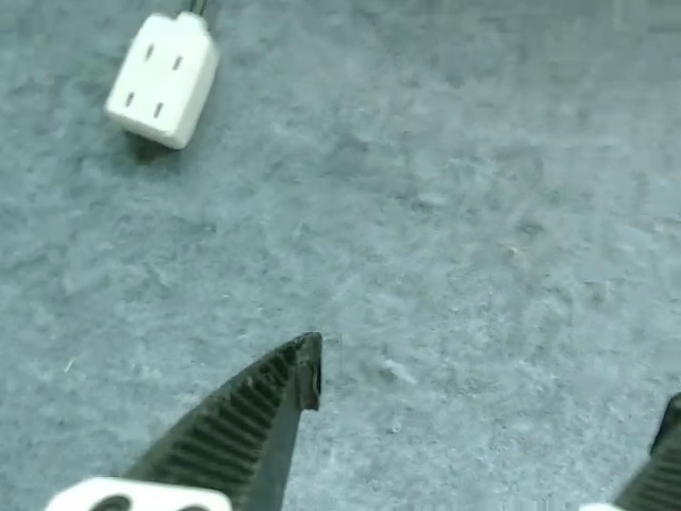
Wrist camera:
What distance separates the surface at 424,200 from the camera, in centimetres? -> 21.7 cm from the camera.
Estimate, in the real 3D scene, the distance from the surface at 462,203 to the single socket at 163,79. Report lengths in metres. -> My estimate is 0.137 m.
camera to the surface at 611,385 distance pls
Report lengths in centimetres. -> The surface at 611,385 sits about 21.5 cm away.
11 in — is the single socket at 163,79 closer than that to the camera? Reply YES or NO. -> YES
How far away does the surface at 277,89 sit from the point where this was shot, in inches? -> Looks like 8.6 in.
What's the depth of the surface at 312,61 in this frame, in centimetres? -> Looks like 22.0 cm.
